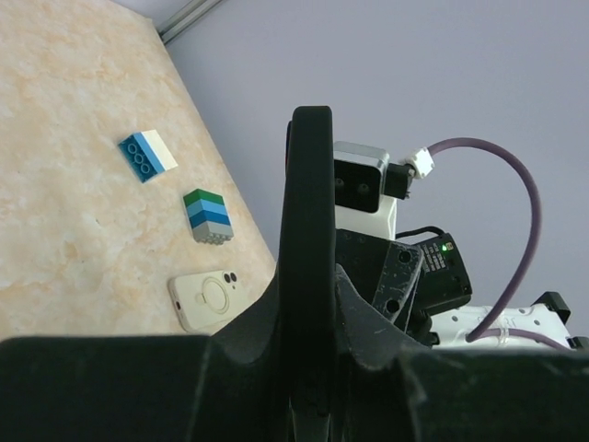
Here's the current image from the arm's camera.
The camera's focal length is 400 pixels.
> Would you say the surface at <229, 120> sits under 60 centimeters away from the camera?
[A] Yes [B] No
B
